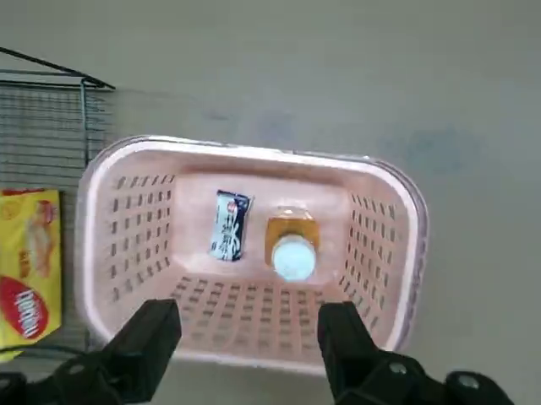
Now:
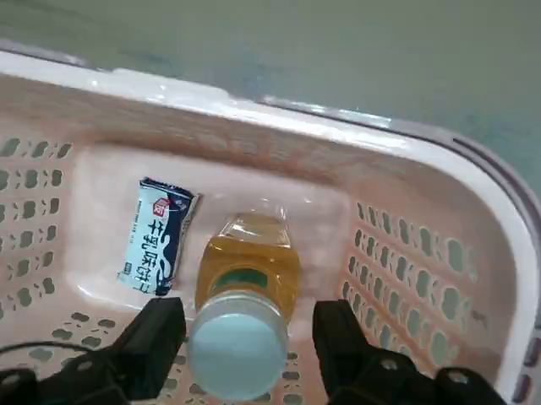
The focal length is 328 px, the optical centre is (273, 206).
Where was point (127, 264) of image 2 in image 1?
[213, 243]
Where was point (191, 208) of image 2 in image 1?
[249, 206]
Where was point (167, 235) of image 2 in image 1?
[237, 224]
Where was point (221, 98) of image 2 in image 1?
[281, 154]
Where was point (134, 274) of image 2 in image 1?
[218, 249]
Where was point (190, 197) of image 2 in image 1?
[248, 199]
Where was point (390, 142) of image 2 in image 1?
[353, 165]
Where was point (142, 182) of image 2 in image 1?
[218, 193]
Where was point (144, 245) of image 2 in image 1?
[223, 231]
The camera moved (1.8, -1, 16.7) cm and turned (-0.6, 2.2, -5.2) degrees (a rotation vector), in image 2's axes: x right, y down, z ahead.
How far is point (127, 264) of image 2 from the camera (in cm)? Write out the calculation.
Match in image 1: (213, 243)
Lens distortion: small
Without the rotation = (213, 243) rotated by (0.6, -2.2, 5.2) degrees = (197, 234)
Disparity in x = 197 − 127 = 70 px
Pixels from centre = 197 − 273 = -76 px
Depth = (focal length × move right − pixels from centre × move ahead) / disparity = (328 × 1.8 − (-76) × 16.7) / 70 = (590.4 − (-1269.2)) / 70 = 1859.6 / 70 = 26.6 cm
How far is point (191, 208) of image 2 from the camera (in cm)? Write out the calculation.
Match in image 1: (249, 206)
Lens distortion: small
Without the rotation = (249, 206) rotated by (0.6, -2.2, 5.2) degrees = (237, 200)
Disparity in x = 237 − 191 = 46 px
Pixels from centre = 237 − 273 = -36 px
Depth = (focal length × move right − pixels from centre × move ahead) / disparity = (328 × 1.8 − (-36) × 16.7) / 46 = (590.4 − (-601.2)) / 46 = 1191.6 / 46 = 25.9 cm
